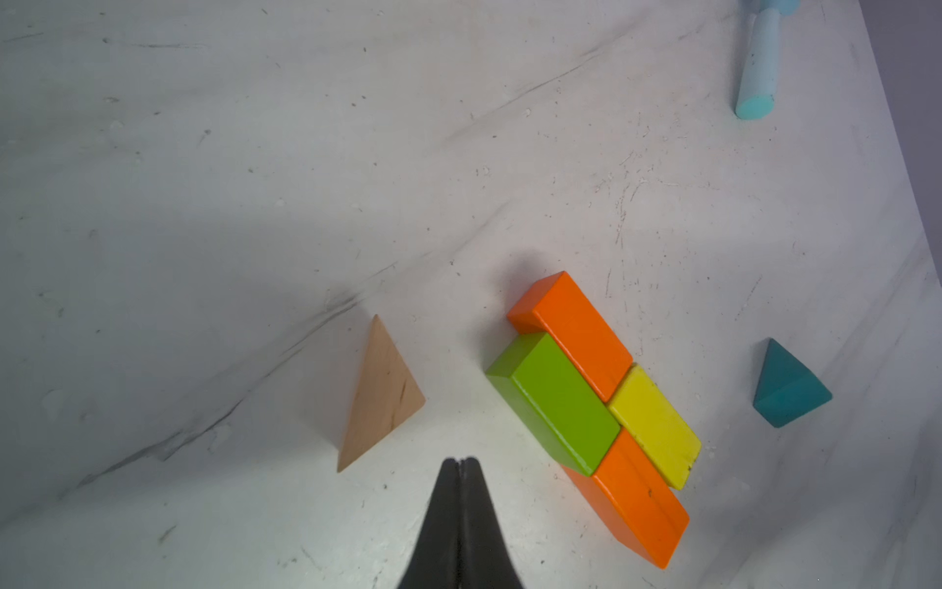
Question: Find the offset of the orange block @ (626, 492) from the fingertip point, expressed in the gripper frame.
Answer: It's 8.0 centimeters to the right, 6.7 centimeters down and 4.0 centimeters forward.

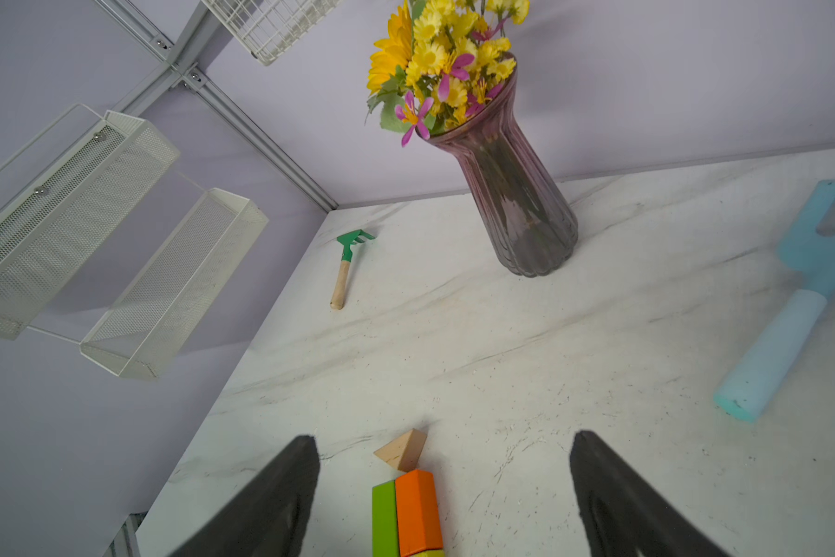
Question: Find the offset of the tan triangle from the fingertip point, expressed in the gripper frame.
Answer: It's 4.4 centimeters to the left, 22.2 centimeters down and 15.4 centimeters forward.

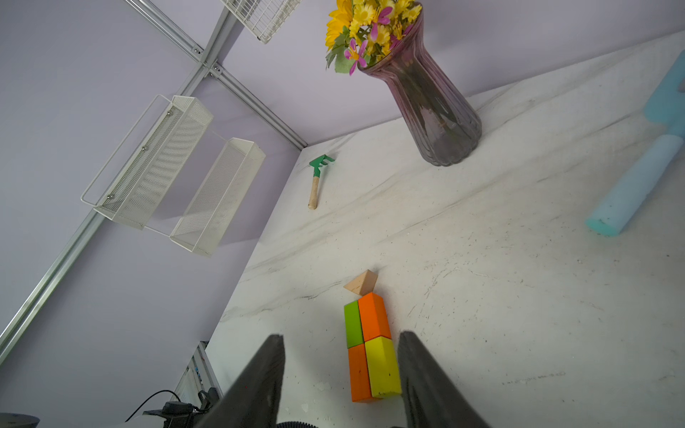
Question: Find the offset of the yellow block @ (381, 360) from the fingertip point, expressed in the gripper frame.
Answer: It's 5.5 centimeters to the right, 21.7 centimeters down and 13.6 centimeters forward.

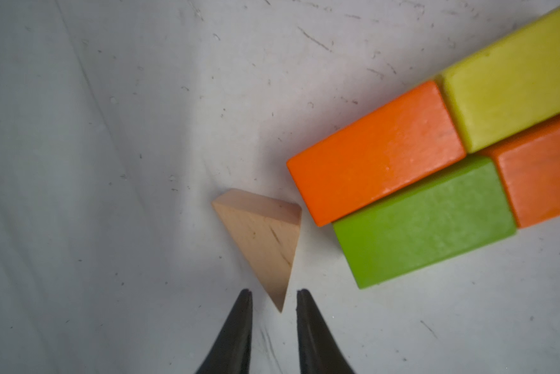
Question: Find the offset of the orange block @ (401, 142) from the fingertip point, expressed in the gripper frame.
Answer: It's 4.6 centimeters to the right, 6.4 centimeters up and 1.4 centimeters forward.

